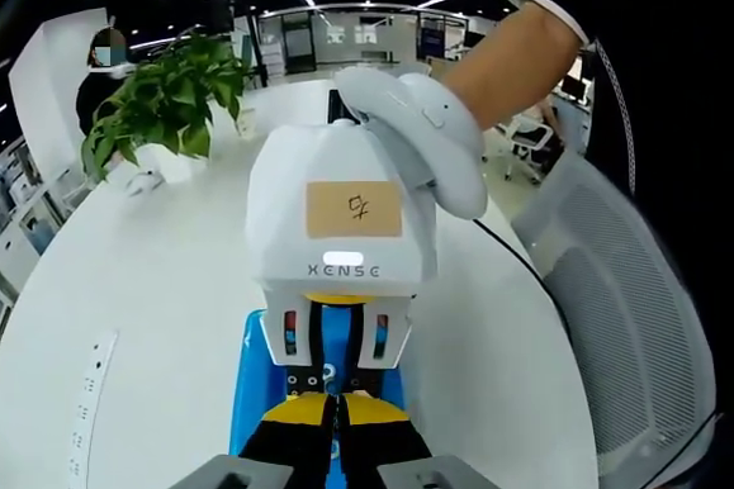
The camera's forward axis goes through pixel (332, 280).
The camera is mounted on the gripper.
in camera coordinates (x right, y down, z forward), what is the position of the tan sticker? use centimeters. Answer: (0.2, -1.7, 6.9)
